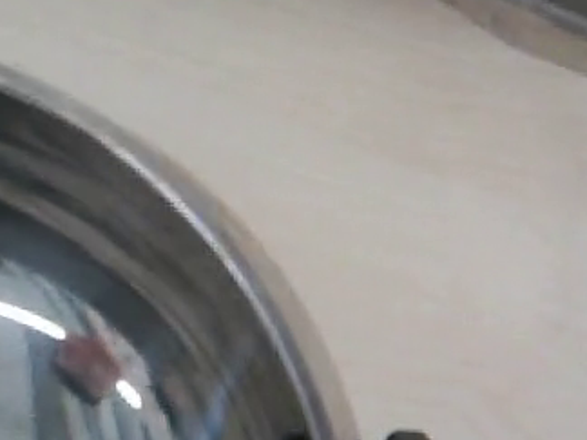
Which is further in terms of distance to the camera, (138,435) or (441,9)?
(441,9)

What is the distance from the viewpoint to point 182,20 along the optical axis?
0.185 metres

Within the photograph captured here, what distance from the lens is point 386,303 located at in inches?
6.77

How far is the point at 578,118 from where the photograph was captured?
0.566 feet

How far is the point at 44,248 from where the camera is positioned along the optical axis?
0.150 meters

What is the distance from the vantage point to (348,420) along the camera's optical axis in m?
0.170

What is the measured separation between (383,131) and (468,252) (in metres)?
0.029

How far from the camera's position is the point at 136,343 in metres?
0.148

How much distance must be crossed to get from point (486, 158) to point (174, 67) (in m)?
0.065

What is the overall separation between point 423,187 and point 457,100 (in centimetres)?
1.9

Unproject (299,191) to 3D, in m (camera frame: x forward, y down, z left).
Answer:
(0.177, -0.006, -0.001)

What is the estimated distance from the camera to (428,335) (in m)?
0.170

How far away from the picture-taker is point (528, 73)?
17.5 centimetres

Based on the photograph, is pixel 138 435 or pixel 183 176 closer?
pixel 138 435

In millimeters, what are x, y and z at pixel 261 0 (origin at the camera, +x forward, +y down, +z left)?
(184, -44, 6)

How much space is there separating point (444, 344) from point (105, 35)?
0.092 meters

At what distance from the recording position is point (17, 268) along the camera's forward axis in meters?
0.150

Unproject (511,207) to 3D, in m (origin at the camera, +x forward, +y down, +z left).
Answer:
(0.172, -0.003, -0.043)

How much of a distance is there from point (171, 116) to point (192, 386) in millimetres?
60

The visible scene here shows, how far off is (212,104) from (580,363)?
88mm

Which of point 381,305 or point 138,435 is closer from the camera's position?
point 138,435
